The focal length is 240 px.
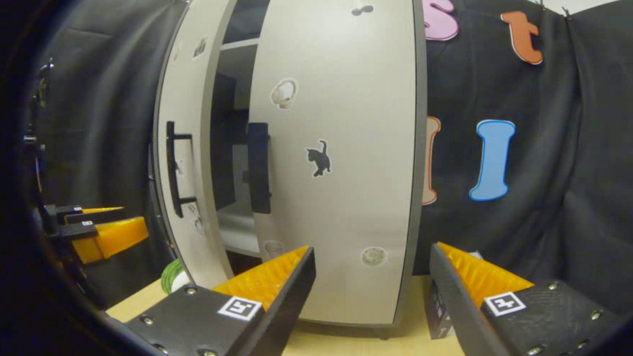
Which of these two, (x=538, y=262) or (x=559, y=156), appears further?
(x=538, y=262)

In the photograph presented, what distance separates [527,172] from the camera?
514 millimetres

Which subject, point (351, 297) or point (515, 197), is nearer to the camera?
point (351, 297)

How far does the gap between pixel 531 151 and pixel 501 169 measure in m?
0.137

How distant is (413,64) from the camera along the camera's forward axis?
0.893 feet

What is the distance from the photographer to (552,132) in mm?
433

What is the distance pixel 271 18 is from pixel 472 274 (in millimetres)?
473

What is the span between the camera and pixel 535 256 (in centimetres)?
57.0

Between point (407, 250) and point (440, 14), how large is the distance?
0.768 m

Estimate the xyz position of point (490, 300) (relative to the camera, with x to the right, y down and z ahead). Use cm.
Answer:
(6.4, 6.1, 6.1)

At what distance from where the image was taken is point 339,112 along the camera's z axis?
0.319m

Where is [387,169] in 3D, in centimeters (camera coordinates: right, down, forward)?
(10.3, -1.3, 32.0)

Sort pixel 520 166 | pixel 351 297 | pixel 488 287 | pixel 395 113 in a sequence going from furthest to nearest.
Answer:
1. pixel 520 166
2. pixel 351 297
3. pixel 395 113
4. pixel 488 287

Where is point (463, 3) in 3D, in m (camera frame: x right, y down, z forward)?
(0.452, -0.664, 0.430)

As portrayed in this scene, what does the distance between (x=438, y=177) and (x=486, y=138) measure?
0.207m

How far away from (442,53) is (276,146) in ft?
1.890

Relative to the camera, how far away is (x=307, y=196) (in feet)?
1.193

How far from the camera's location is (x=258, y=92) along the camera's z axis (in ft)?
1.140

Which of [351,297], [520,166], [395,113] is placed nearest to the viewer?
[395,113]

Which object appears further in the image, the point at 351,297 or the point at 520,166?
the point at 520,166

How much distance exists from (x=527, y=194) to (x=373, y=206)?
2.084 feet

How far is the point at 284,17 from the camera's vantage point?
12.09 inches

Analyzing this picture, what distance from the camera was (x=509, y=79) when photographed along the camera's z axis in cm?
45.6
